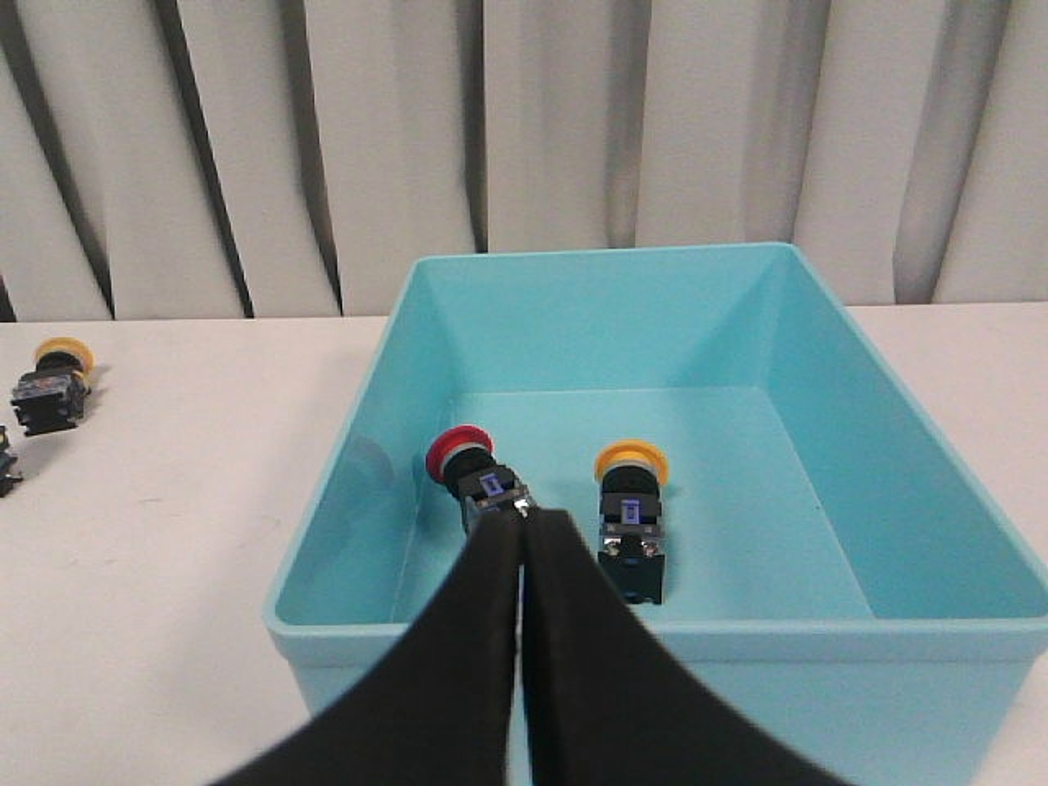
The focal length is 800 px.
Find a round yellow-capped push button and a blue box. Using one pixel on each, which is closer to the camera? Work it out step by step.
Round yellow-capped push button: pixel (627, 451), depth: about 41.9 cm
Blue box: pixel (857, 598), depth: about 37.2 cm
Comparison: 37.2 < 41.9
Answer: blue box
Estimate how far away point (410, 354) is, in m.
0.47
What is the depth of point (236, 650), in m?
0.38
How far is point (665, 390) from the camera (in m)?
0.56
